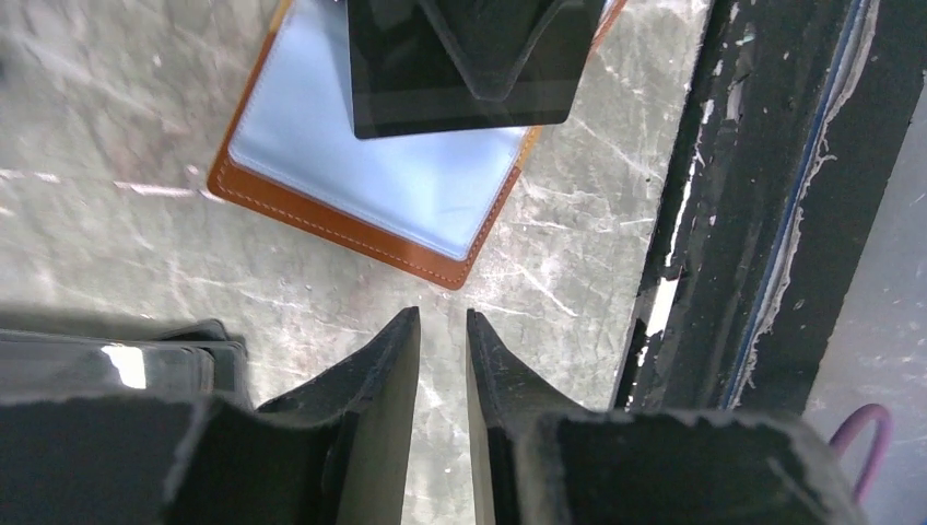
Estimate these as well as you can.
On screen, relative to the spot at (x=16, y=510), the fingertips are higher.
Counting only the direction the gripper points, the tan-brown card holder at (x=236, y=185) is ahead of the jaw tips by 50 millimetres.
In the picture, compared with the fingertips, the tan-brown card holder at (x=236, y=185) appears higher.
